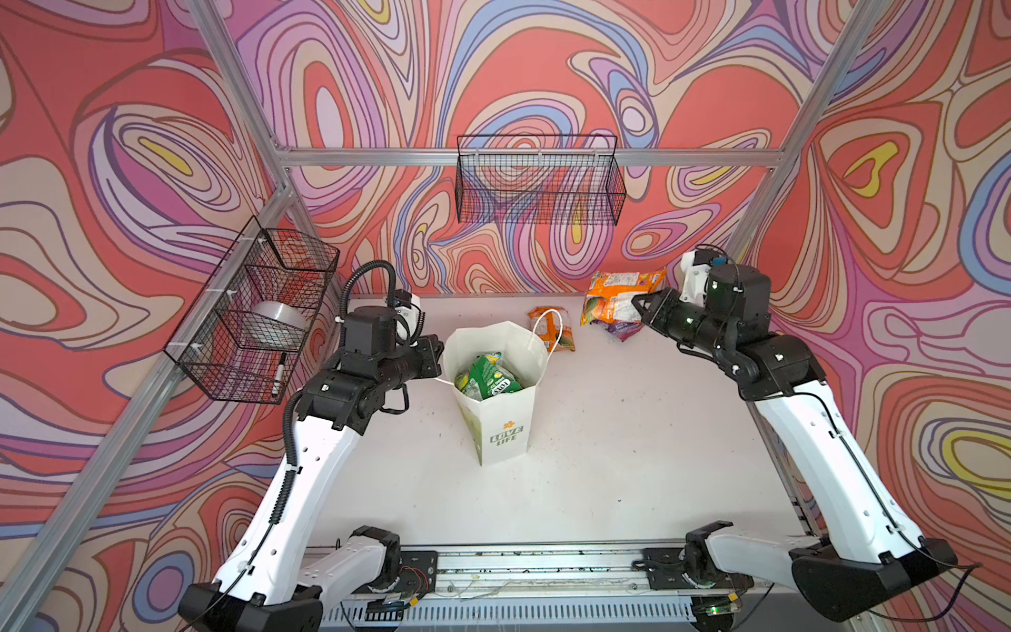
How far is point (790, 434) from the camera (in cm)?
44.2
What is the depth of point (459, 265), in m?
1.20
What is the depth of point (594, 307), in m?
0.72
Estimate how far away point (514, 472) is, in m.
0.88
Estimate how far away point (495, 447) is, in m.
0.81
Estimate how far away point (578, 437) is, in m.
0.93
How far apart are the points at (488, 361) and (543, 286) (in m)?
0.51
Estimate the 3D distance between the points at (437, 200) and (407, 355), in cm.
57.6
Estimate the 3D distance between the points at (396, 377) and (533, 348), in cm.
34.3
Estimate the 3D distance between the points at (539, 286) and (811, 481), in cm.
92.8
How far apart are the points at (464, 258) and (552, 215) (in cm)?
29.2
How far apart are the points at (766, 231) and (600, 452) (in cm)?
73.2
